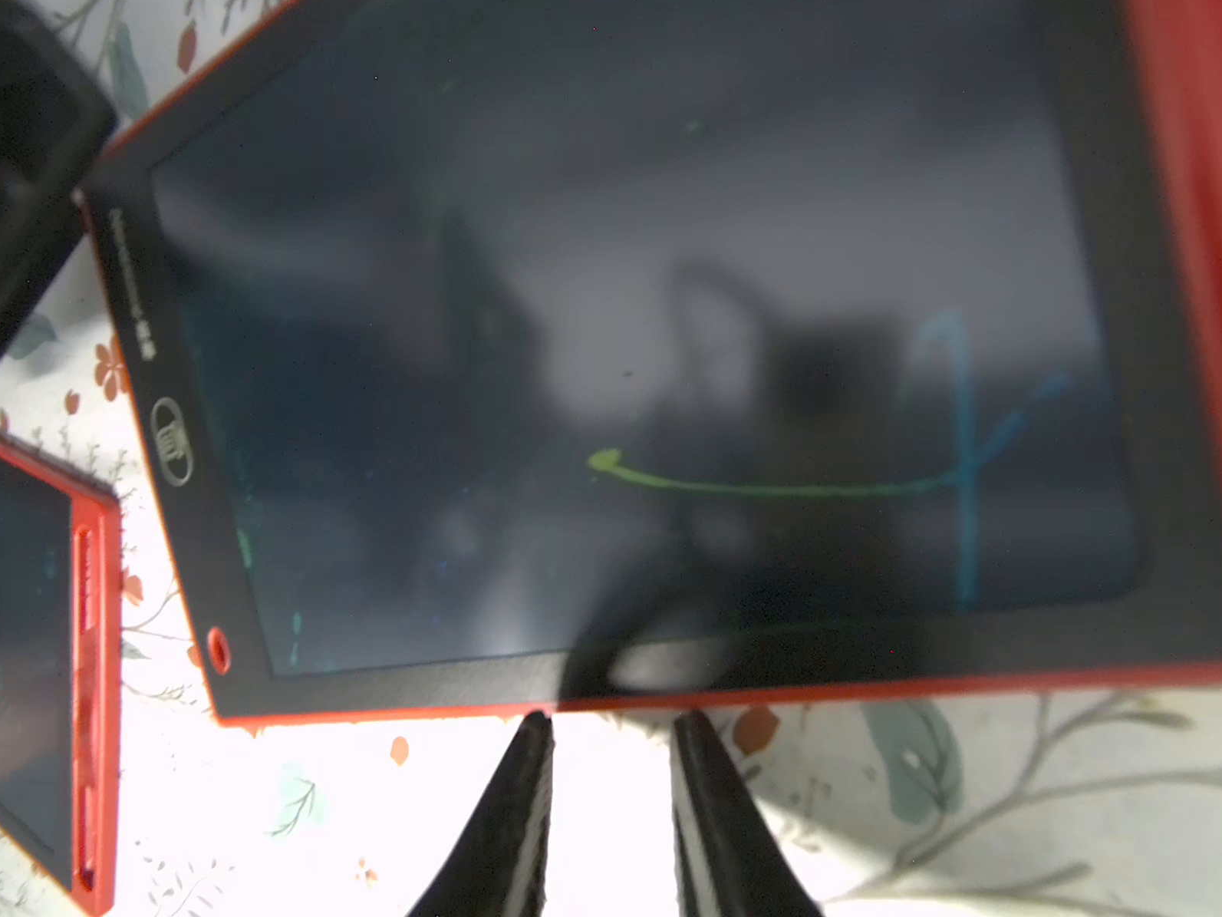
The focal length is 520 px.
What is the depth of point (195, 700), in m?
0.147
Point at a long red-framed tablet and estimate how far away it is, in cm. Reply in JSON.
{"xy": [11, 525], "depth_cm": 16.6}
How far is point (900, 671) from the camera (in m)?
0.077
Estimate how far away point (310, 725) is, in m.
0.131
